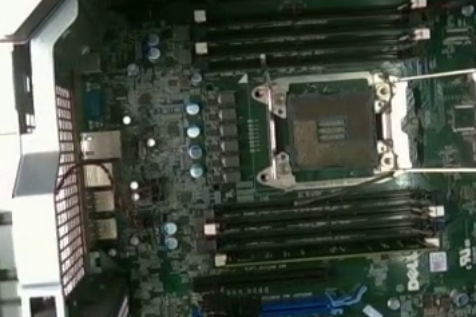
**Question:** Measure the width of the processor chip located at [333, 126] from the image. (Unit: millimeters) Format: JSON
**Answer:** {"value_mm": 57}

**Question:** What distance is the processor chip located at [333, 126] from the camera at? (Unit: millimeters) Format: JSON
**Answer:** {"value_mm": 352}

